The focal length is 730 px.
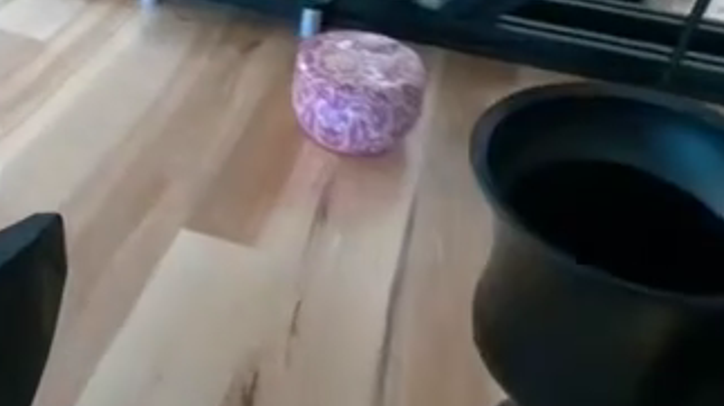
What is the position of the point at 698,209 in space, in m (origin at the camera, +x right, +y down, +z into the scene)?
(0.040, 0.001, 0.093)

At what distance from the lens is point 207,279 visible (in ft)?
1.01

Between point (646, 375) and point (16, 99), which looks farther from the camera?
point (16, 99)

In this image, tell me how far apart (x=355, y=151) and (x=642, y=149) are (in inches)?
11.15

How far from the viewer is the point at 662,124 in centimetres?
9.3

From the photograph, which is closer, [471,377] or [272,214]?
[471,377]

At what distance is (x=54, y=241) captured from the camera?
98mm

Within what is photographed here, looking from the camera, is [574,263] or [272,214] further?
[272,214]

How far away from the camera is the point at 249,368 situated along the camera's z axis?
27.6cm

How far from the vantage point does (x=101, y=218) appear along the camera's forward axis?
0.32 meters

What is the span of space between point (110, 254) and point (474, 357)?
156 mm

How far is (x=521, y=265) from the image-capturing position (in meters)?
0.08

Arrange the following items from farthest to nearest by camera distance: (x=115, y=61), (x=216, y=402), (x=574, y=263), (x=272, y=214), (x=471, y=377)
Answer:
(x=115, y=61) → (x=272, y=214) → (x=471, y=377) → (x=216, y=402) → (x=574, y=263)

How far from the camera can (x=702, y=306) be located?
75mm

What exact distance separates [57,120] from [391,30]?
0.22 meters

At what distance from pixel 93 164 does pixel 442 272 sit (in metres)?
0.18

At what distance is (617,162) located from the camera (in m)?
0.10

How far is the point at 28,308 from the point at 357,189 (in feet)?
0.94

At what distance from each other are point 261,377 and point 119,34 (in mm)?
283

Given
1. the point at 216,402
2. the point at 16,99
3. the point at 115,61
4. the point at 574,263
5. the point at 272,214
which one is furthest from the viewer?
the point at 115,61

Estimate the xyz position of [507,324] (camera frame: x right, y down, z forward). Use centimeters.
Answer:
(1.6, 1.3, 8.6)

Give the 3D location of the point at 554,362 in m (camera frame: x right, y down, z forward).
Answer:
(0.020, 0.017, 0.083)

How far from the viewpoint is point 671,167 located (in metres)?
0.09
